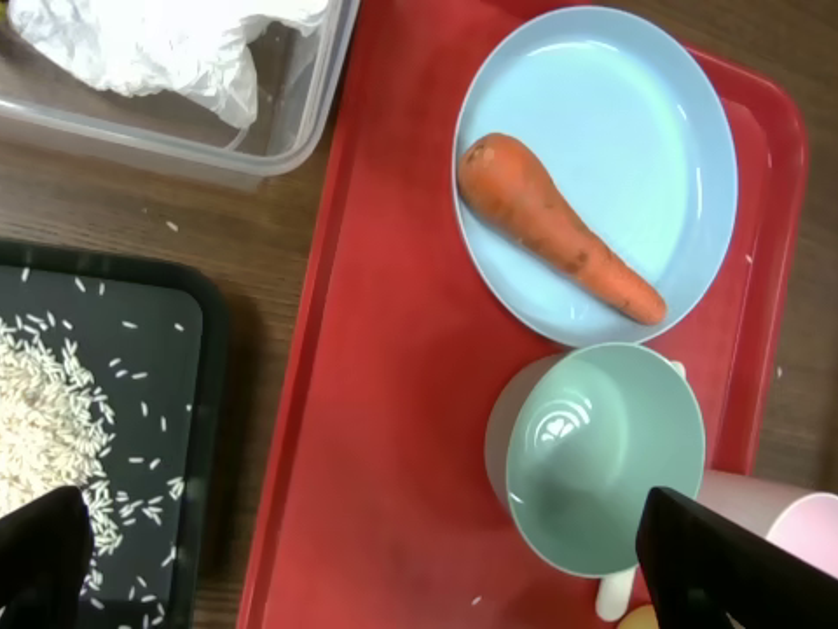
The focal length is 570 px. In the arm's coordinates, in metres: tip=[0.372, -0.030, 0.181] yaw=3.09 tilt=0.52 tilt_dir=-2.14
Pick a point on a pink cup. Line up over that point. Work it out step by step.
Pink cup: at (800, 518)
Going straight down, the gripper lands at: (261, 381)
Offset right in the picture ≈ 0.248 m
Offset up in the picture ≈ -0.062 m
Picture right, in the arm's axes = (cos(yaw), sin(yaw)) = (cos(3.09), sin(3.09)) = (-0.999, 0.052)
Picture up, in the arm's axes = (-sin(yaw), cos(yaw)) = (-0.052, -0.999)
Move = offset right × picture right + offset up × picture up = 0.248 × (-0.999, 0.052) + (-0.062) × (-0.052, -0.999) = (-0.245, 0.075) m
Target = tip + move = (0.372, -0.030) + (-0.245, 0.075) = (0.127, 0.045) m
Distance to move = √((-0.245)² + 0.075²) = 0.256 m
Lined up already (within 0.02 m)? 0.256 ≥ 0.02, so no
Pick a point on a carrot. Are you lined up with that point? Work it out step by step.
Carrot: at (510, 191)
Going straight down, the gripper lands at: (261, 381)
Offset right in the picture ≈ 0.112 m
Offset up in the picture ≈ 0.093 m
Picture right, in the arm's axes = (cos(yaw), sin(yaw)) = (cos(3.09), sin(3.09)) = (-0.999, 0.052)
Picture up, in the arm's axes = (-sin(yaw), cos(yaw)) = (-0.052, -0.999)
Move = offset right × picture right + offset up × picture up = 0.112 × (-0.999, 0.052) + 0.093 × (-0.052, -0.999) = (-0.117, -0.087) m
Target = tip + move = (0.372, -0.030) + (-0.117, -0.087) = (0.255, -0.117) m
Distance to move = √((-0.117)² + (-0.087)²) = 0.146 m
Lined up (within 0.02 m)? 0.146 ≥ 0.02, so no
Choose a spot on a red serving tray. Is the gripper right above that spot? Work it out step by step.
Red serving tray: at (390, 549)
Going straight down, the gripper lands at: (261, 381)
Offset right in the picture ≈ 0.067 m
Offset up in the picture ≈ -0.091 m
Picture right, in the arm's axes = (cos(yaw), sin(yaw)) = (cos(3.09), sin(3.09)) = (-0.999, 0.052)
Picture up, in the arm's axes = (-sin(yaw), cos(yaw)) = (-0.052, -0.999)
Move = offset right × picture right + offset up × picture up = 0.067 × (-0.999, 0.052) + (-0.091) × (-0.052, -0.999) = (-0.062, 0.094) m
Target = tip + move = (0.372, -0.030) + (-0.062, 0.094) = (0.310, 0.064) m
Distance to move = √((-0.062)² + 0.094²) = 0.113 m
Lined up (within 0.02 m)? 0.113 ≥ 0.02, so no
